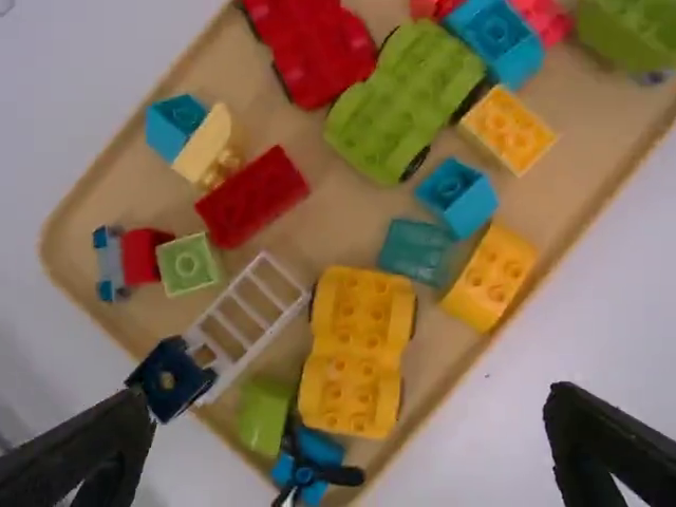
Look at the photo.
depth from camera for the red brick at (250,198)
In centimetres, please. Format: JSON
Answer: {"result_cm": 25.3}
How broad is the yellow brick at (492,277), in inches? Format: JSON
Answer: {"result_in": 1.3}
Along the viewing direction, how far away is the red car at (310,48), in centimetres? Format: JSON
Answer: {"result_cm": 25.0}
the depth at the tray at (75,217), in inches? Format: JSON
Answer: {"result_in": 11.2}
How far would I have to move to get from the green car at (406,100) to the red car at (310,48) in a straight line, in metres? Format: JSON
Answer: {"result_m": 0.067}
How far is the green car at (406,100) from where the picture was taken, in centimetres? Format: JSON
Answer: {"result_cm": 24.6}
